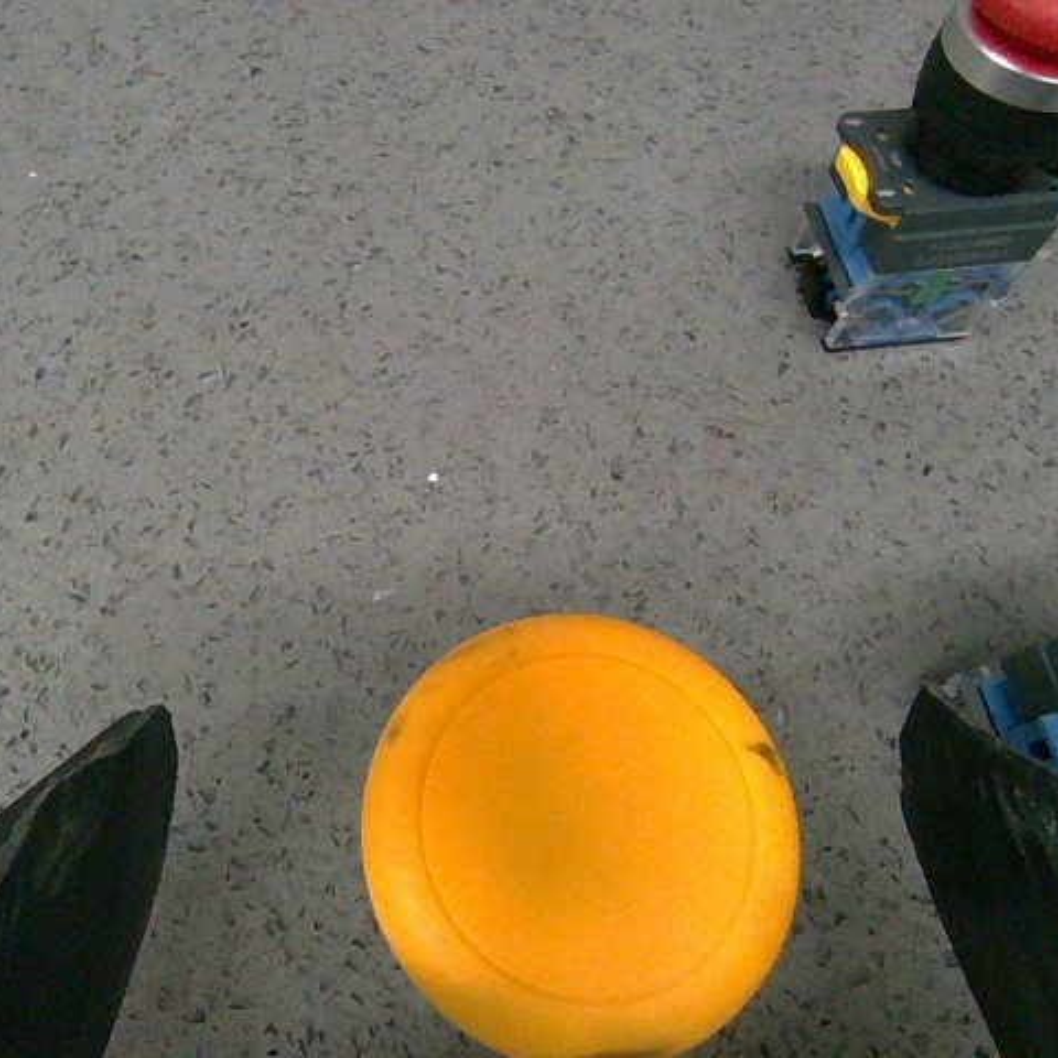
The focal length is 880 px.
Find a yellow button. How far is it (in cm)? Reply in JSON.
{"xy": [583, 858], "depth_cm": 7.4}
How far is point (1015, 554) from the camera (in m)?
0.168
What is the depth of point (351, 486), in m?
0.174
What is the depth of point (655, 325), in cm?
19.3
